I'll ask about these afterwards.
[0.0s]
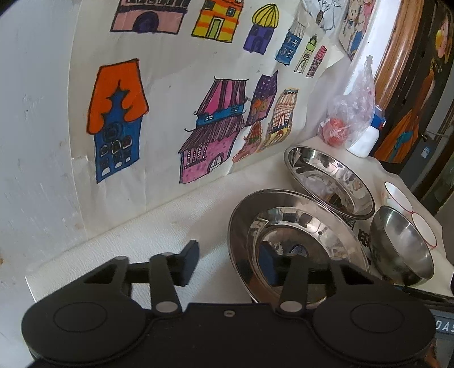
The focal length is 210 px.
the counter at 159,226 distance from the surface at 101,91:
124 millimeters
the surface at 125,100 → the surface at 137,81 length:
14 millimeters
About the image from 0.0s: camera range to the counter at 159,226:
181 millimeters
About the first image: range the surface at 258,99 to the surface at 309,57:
128 millimeters
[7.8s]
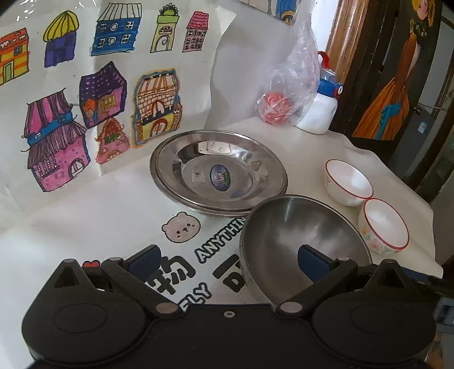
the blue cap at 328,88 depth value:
387 millimeters
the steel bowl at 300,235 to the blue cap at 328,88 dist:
368 millimeters
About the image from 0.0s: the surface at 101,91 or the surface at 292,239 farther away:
The surface at 292,239
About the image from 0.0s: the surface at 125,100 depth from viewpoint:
109 millimeters
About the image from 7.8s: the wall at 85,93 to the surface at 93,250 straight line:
160 millimeters
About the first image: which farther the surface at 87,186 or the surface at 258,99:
The surface at 258,99
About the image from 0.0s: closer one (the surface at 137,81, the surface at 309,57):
The surface at 137,81
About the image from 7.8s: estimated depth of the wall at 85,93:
165 millimeters
